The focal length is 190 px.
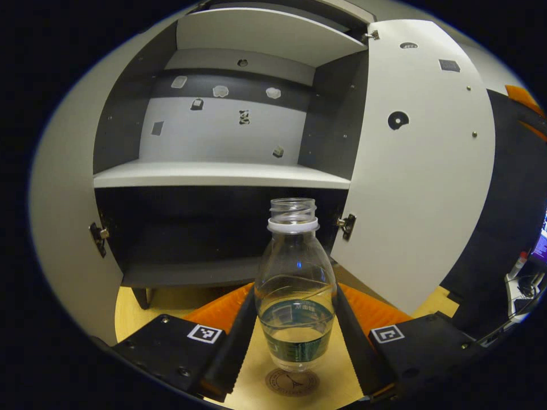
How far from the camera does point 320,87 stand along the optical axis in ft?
1.427

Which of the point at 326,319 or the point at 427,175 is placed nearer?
the point at 326,319

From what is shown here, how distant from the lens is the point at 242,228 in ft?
1.551

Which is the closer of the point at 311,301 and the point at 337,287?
the point at 311,301

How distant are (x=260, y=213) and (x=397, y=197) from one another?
41.3cm

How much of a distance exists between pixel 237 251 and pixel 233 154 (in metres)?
0.303

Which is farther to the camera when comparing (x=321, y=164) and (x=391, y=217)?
(x=321, y=164)

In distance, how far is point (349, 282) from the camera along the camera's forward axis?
41.2cm

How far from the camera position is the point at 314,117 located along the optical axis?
46.8 centimetres

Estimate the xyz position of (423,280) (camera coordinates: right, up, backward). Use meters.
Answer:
(0.206, -0.122, -0.169)

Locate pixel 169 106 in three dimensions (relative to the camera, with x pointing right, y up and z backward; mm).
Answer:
(-297, 304, -368)

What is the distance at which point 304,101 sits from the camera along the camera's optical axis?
490mm

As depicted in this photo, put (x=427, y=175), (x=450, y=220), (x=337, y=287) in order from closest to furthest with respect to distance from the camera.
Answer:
(x=337, y=287)
(x=450, y=220)
(x=427, y=175)

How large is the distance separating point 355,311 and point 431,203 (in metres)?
0.198

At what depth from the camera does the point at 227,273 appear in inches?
11.74

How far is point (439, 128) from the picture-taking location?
0.494 ft

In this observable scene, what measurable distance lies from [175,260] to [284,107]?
537 mm

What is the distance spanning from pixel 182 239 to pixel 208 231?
0.247ft

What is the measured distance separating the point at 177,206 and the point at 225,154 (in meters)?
0.218

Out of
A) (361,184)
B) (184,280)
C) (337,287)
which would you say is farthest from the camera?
(361,184)

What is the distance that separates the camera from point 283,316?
0.331ft

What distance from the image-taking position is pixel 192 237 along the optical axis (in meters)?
0.399

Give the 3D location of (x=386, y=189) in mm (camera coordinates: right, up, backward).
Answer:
(177, 28, -248)
